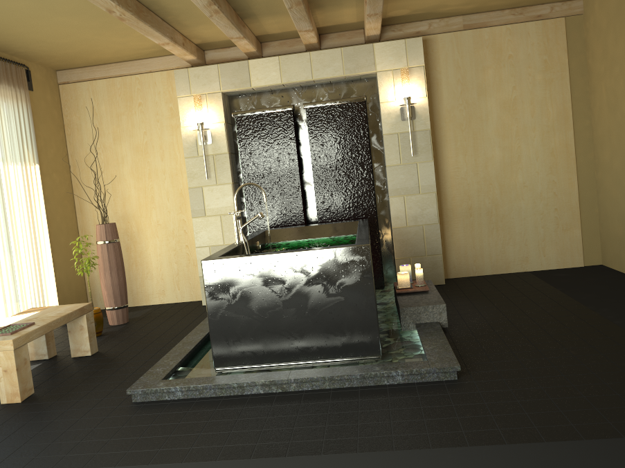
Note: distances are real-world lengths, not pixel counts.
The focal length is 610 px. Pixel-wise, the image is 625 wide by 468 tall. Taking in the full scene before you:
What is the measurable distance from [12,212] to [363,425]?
13.2ft

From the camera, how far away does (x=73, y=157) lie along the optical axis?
6660 mm

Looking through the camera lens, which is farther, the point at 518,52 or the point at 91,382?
the point at 518,52

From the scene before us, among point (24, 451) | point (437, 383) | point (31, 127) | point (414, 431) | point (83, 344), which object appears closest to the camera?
point (414, 431)

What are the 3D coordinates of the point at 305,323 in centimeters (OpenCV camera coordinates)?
(-4, 56, 384)

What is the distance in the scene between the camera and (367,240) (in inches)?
157

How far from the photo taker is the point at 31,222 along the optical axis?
5725 millimetres

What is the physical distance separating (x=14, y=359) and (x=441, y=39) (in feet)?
15.9

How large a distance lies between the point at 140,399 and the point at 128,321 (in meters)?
2.51

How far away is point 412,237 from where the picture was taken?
6108mm

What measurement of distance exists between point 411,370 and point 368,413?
46 cm

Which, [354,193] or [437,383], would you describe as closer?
[437,383]

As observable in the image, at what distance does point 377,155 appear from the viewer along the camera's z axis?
635cm

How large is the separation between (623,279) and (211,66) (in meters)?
4.35

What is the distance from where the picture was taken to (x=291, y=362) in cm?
387

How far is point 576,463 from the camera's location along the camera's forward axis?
237 centimetres

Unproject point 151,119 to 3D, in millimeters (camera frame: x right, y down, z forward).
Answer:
(-1726, -1235, 6543)

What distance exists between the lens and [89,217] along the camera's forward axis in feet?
22.0

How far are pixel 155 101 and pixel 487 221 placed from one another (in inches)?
146

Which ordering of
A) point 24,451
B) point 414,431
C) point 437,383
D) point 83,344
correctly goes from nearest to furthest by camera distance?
point 414,431 < point 24,451 < point 437,383 < point 83,344

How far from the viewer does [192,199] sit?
246 inches

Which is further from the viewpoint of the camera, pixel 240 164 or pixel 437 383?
pixel 240 164

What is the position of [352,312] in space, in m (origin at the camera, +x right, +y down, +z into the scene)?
(0.25, 0.48, 3.80)
